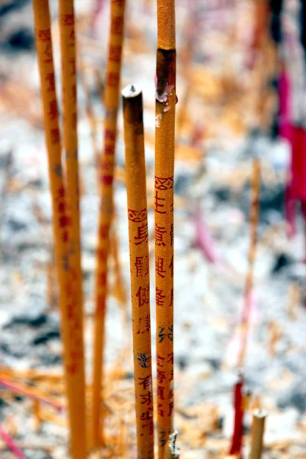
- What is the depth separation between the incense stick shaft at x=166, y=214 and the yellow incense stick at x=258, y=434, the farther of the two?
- Approximately 6.3 centimeters
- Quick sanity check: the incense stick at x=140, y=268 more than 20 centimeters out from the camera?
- Yes
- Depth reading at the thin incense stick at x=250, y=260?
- Approximately 57.1 centimeters
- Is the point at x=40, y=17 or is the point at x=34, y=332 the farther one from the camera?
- The point at x=34, y=332
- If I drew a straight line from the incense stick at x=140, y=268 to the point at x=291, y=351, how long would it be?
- Approximately 40.5 centimeters
